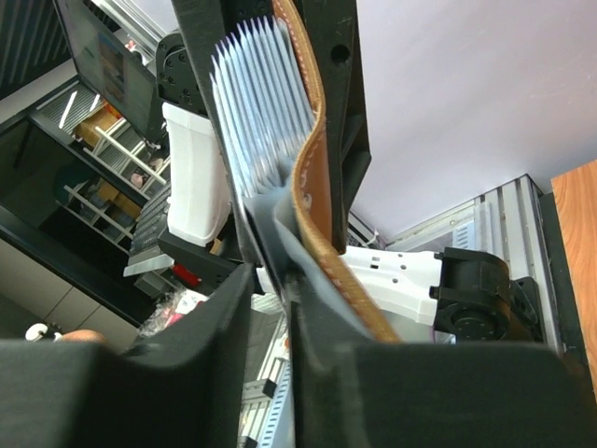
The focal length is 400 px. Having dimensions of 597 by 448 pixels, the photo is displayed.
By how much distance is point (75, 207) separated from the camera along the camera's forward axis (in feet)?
13.727

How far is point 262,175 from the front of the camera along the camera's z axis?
4.47 inches

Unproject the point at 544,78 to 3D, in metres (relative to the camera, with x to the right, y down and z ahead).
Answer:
(0.330, -0.195, 0.543)

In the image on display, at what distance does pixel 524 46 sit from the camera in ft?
1.718

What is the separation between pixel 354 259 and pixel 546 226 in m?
0.315

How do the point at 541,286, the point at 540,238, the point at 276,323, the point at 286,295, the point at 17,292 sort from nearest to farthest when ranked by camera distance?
1. the point at 286,295
2. the point at 541,286
3. the point at 540,238
4. the point at 276,323
5. the point at 17,292

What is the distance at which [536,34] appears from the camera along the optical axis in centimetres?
51.1

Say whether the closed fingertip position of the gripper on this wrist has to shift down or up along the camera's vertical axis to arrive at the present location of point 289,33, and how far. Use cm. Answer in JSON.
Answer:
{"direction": "up", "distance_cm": 7.8}

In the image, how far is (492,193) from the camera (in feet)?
2.218

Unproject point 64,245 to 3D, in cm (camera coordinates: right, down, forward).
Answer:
(-233.1, 21.8, 390.9)

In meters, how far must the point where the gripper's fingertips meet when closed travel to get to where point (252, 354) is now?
0.864

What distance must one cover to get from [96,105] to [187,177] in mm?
4370

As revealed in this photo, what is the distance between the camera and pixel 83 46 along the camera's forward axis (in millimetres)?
618

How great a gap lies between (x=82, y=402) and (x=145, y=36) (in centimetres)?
73.3

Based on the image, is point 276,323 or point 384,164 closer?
point 384,164

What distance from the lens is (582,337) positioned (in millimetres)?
431

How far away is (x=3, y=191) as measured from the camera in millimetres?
3751

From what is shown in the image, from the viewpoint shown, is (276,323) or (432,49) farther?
(276,323)

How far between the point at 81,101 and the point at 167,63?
4.533 metres

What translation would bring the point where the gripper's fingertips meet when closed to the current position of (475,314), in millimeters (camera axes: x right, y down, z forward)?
(176, 66, 230)

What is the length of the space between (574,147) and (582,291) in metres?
0.249

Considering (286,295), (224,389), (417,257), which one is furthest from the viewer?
(417,257)

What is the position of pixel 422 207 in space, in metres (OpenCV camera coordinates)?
(0.228, -0.030, 0.749)

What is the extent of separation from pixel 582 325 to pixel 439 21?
15.93 inches

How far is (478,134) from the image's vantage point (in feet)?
2.046

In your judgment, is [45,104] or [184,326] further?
[45,104]

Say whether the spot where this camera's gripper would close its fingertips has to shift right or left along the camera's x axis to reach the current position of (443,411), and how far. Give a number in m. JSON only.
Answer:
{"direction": "right", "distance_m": 0.022}
